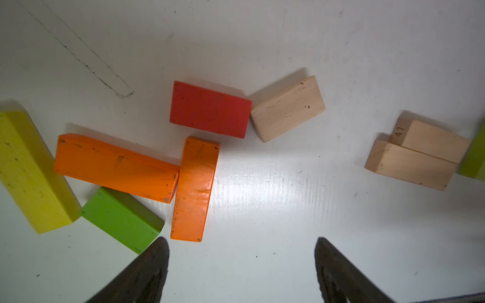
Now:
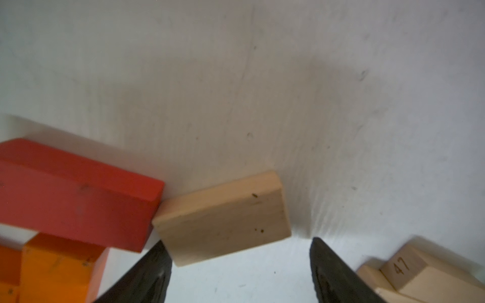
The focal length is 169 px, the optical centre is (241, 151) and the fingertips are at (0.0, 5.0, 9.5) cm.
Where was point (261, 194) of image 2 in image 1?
[305, 82]
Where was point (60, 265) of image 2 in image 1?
[202, 151]
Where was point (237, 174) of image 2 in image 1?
[287, 83]
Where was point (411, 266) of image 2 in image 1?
[404, 126]
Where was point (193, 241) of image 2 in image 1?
[273, 120]
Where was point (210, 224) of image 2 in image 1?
[281, 107]
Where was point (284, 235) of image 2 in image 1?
[321, 108]
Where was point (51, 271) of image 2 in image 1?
[198, 156]
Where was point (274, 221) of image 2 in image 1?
[314, 99]
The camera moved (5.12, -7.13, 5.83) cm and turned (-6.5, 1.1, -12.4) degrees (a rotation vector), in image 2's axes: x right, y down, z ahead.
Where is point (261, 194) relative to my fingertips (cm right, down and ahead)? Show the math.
Same point in image 1: (305, 82)
Lens distortion: small, but non-square pixels can throw off triangulation
Depth by eye ≈ 7.1 cm
Right of the camera = (x − centre x) × depth / focal length = (261 − 241) × 7.1 / 169 = 0.8 cm
Down from the camera = (y − centre y) × depth / focal length = (194 − 151) × 7.1 / 169 = 1.8 cm
Offset = (right, down, depth) − fingertips = (0.8, 1.8, 7.1) − (0.0, 5.0, 9.5) = (0.8, -3.2, -2.4) cm
Between the fingers? no
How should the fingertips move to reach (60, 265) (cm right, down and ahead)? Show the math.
Same point in image 1: (202, 151)
Lens distortion: small
Without the rotation = (202, 151) rotated by (6.5, -1.1, 12.4) degrees = (201, 123)
Disparity in y = 123 − 265 = -142 px
Pixels from centre = 123 − 151 = -28 px
Depth = (focal length × move down − pixels from centre × move ahead) / disparity = (169 × (-7.13) − (-28) × 5.83) / (-142) = (-1204.97 − (-163.24)) / (-142) = -1041.73 / (-142) = 7.3 cm
Right of the camera ≈ -7.9 cm
Down from the camera ≈ 4.7 cm
Offset = (right, down, depth) − fingertips = (-7.9, 4.7, 7.3) − (0.0, 5.0, 9.5) = (-7.9, -0.3, -2.2) cm
Between the fingers? no
